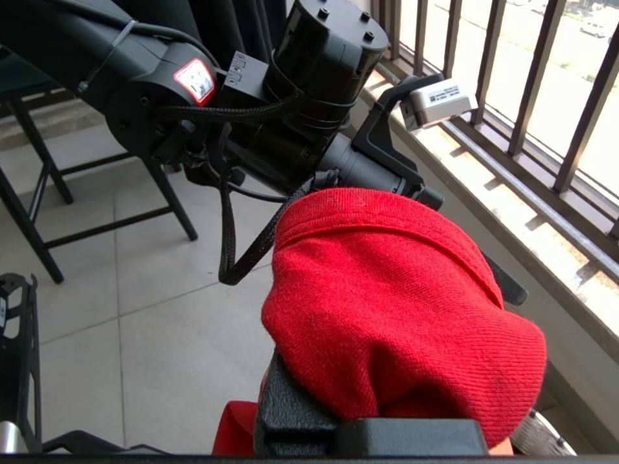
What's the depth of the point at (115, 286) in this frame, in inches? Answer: About 47.6 in.
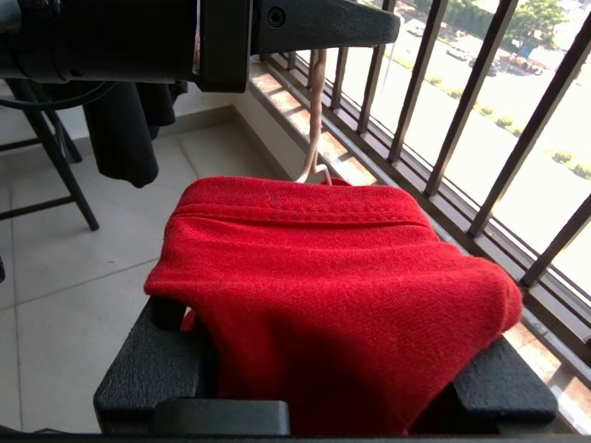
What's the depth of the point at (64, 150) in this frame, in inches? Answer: About 51.4 in.
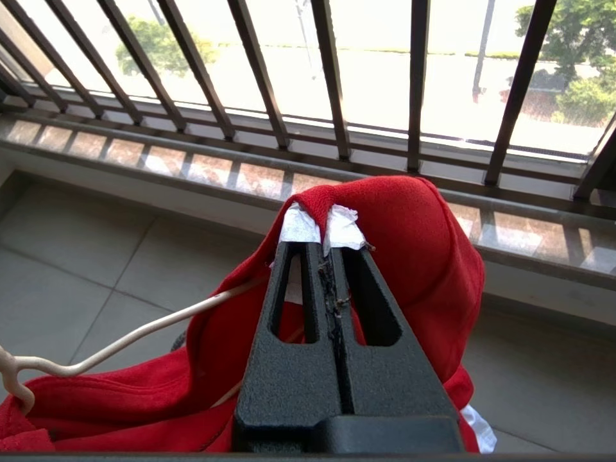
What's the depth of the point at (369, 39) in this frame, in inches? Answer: About 24.3 in.
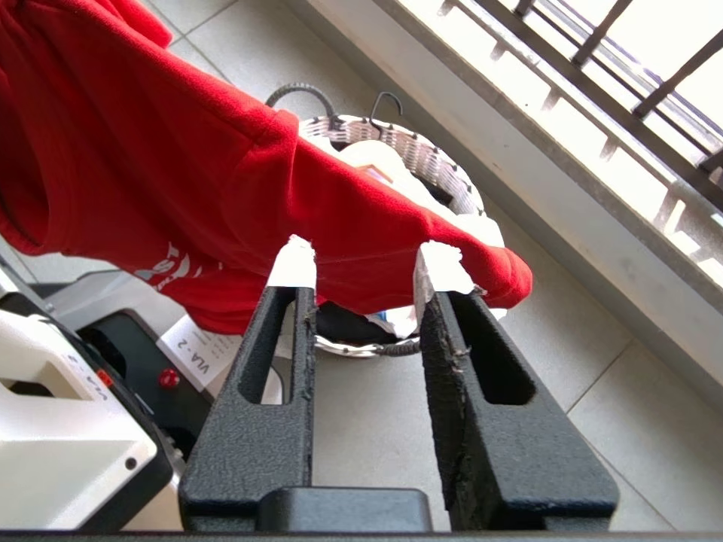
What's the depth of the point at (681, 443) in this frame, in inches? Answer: About 39.5 in.
